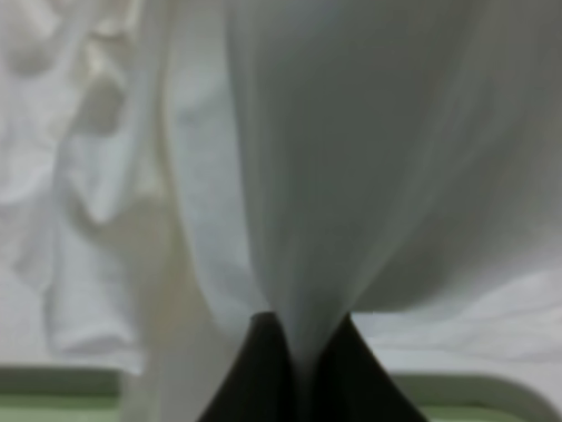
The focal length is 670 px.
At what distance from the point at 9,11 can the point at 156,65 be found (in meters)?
0.048

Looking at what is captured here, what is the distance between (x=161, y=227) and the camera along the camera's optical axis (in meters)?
0.232

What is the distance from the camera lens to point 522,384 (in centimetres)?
23.1

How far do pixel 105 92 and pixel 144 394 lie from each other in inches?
4.44

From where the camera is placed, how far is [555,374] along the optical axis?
0.228 metres

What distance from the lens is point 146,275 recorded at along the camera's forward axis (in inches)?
9.34

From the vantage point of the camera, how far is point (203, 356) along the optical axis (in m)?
0.245

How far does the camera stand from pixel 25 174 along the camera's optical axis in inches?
9.02

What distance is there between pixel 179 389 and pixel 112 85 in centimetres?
11.3

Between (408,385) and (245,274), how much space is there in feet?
0.225

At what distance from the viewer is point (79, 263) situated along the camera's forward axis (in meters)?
0.236

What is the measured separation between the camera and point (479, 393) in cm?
23.5

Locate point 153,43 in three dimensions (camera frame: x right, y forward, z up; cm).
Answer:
(-4.0, 21.0, 5.2)

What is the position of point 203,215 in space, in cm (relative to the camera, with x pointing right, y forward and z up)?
(-2.6, 22.9, -0.2)

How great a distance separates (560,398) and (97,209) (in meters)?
0.167

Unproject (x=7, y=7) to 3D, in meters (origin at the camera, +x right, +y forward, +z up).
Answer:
(-0.085, 0.209, 0.063)

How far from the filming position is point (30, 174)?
0.229 metres

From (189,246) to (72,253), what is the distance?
0.134 ft
